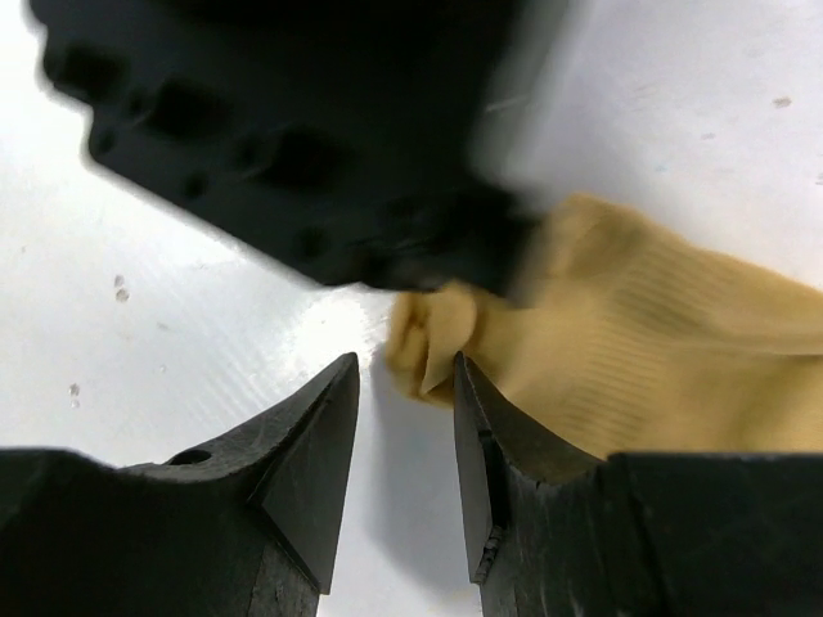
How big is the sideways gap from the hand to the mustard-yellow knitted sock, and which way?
My estimate is 7.2 centimeters to the right.

